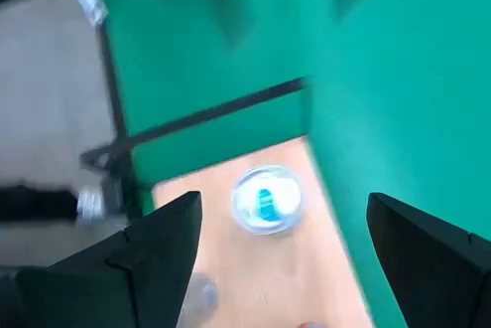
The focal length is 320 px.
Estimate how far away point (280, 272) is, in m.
0.348
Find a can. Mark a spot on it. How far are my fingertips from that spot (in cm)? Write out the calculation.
Where the fingertips would meet: at (286, 205), depth ≈ 10.9 cm
Can: at (267, 197), depth ≈ 23.9 cm
Ahead = object depth - fingertip depth = 23.9 - 10.9 = 13.0 cm
Right of the fingertips ≈ -0.2 cm
Down from the fingertips ≈ 1.6 cm
Straight-line distance = √(ahead² + right² + down²) = √(13.0² + (-0.2)² + 1.6²) = 13.1 cm
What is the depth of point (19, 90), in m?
1.554
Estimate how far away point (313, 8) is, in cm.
48.9
